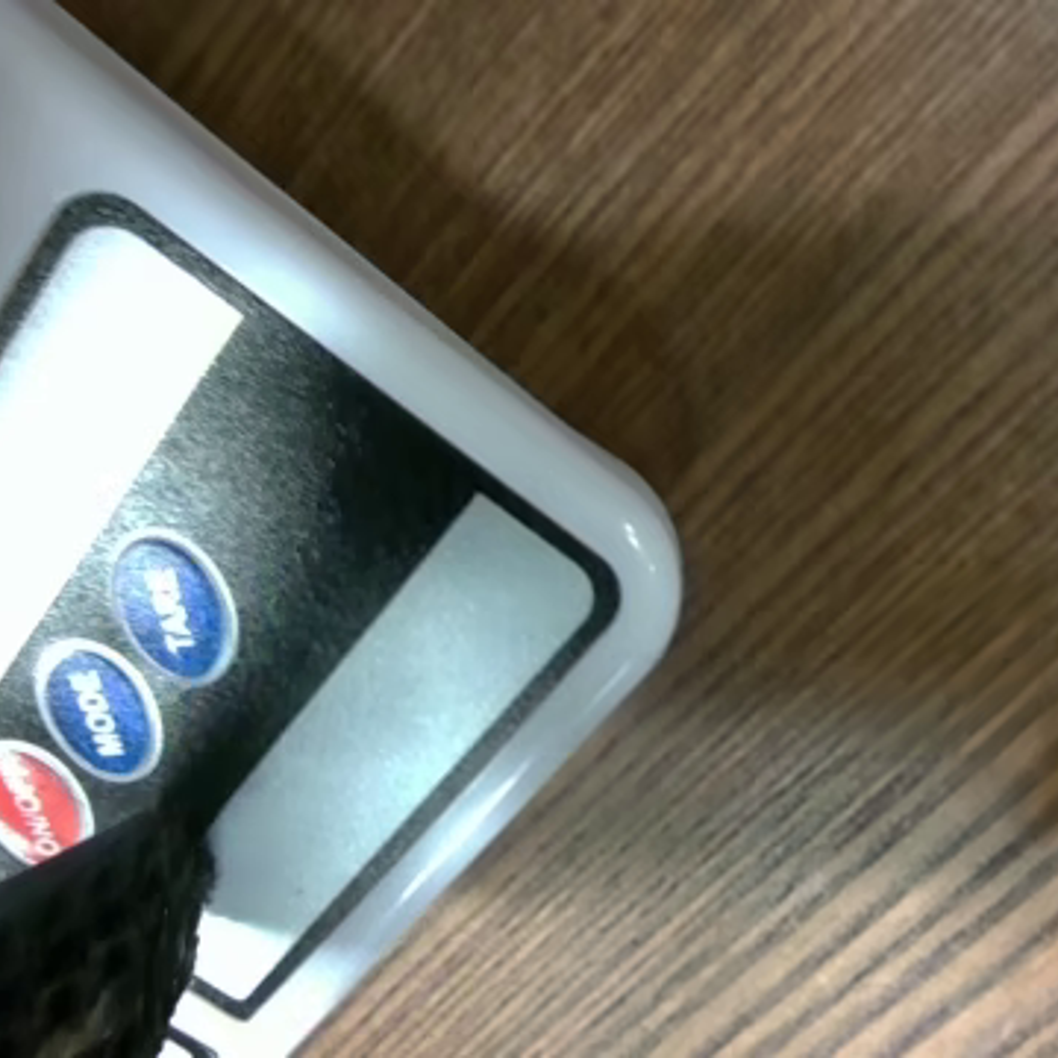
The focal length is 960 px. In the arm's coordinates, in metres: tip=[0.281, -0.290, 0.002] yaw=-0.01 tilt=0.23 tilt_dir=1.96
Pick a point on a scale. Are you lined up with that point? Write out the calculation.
Scale: at (148, 495)
Where the gripper would land: (670, 794)
Gap right in the picture ≈ -0.044 m
Gap up in the picture ≈ 0.039 m
Picture right, in the arm's axes = (cos(yaw), sin(yaw)) = (cos(-0.01), sin(-0.01)) = (1.000, -0.010)
Picture up, in the arm's axes = (-sin(yaw), cos(yaw)) = (0.010, 1.000)
Move = gap right × picture right + gap up × picture up = -0.044 × (1.000, -0.010) + 0.039 × (0.010, 1.000) = (-0.044, 0.039) m
Target = tip + move = (0.281, -0.290) + (-0.044, 0.039) = (0.237, -0.251) m
Length of the move = √((-0.044)² + 0.039²) = 0.059 m
Lined up (within 0.02 m)? 0.059 ≥ 0.02, so no
